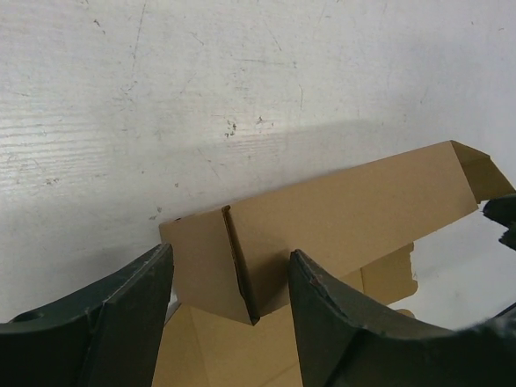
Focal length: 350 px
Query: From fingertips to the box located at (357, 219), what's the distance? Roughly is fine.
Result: 3 inches
